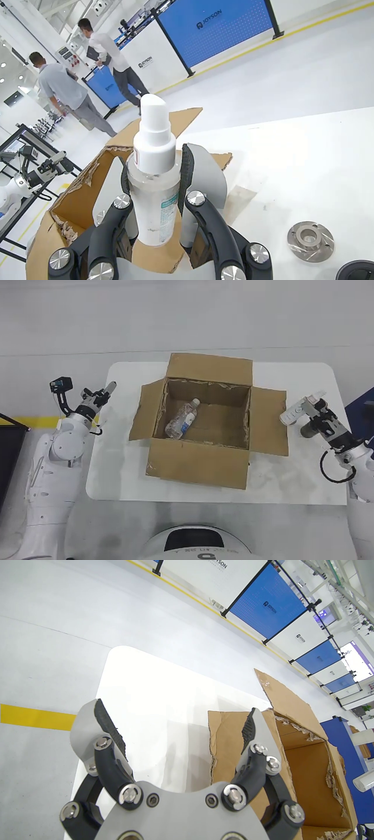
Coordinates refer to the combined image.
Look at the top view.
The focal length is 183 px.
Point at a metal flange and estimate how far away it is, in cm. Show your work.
Location: (310, 241)
Edges: (287, 242), (334, 242)
Size in the image = 334 - 287 = 47 px
Physical size ~ 5.9 cm
Distance from the camera = focal length * physical size / size in the image = 183 * 5.9 / 47 = 23.0 cm
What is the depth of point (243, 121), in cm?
155.6
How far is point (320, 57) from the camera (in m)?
1.483
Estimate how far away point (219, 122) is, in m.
1.765
